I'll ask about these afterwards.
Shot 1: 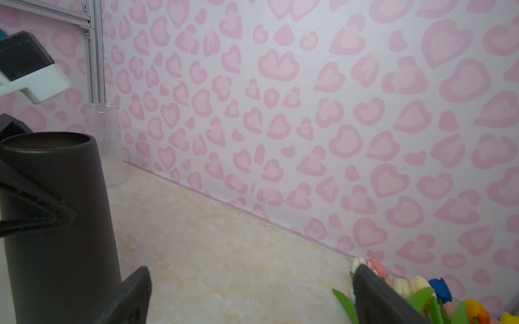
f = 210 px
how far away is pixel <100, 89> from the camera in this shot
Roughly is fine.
0.69 metres
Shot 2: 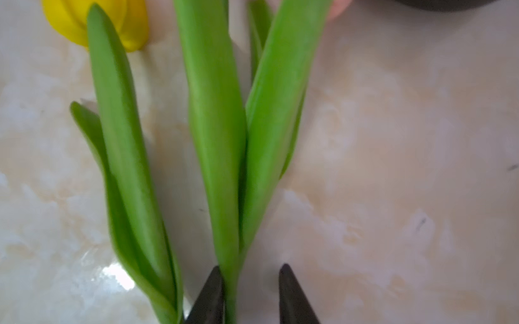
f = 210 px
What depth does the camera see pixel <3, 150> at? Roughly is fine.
0.10 metres
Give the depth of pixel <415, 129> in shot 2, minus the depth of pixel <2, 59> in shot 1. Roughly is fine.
-0.05 metres
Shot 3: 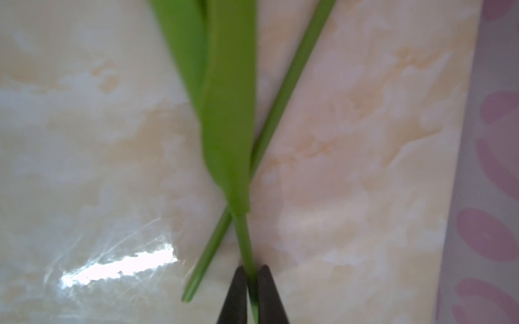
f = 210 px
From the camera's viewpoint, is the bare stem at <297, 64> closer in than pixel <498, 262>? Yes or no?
Yes
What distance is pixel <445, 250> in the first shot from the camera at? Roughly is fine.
0.48 metres
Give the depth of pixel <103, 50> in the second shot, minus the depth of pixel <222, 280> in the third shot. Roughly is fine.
-0.03 metres
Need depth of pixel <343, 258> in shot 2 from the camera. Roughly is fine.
0.10 metres
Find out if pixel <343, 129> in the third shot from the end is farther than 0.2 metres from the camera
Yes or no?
Yes
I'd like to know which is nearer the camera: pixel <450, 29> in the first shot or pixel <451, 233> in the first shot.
Pixel <450, 29> in the first shot
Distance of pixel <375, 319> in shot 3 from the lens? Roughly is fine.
0.12 metres
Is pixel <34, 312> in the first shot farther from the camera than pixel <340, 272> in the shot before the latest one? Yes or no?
Yes
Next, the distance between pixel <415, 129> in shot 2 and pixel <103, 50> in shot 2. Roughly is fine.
0.13 metres
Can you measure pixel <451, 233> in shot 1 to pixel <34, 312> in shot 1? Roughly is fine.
0.67 metres
